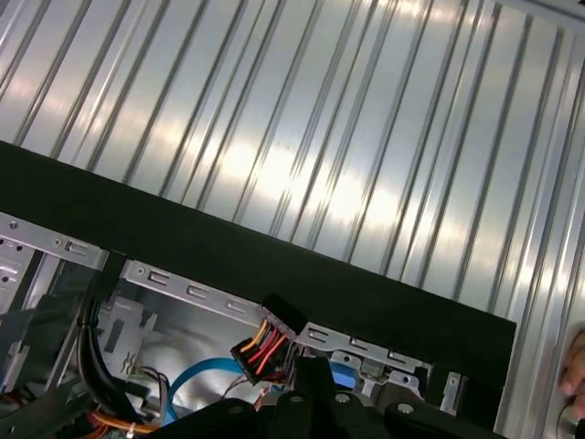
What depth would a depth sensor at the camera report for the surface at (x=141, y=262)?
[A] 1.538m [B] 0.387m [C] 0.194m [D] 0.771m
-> C
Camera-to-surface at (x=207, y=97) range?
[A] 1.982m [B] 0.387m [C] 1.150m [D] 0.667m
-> B
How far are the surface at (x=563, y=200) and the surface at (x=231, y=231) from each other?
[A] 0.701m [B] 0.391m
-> B
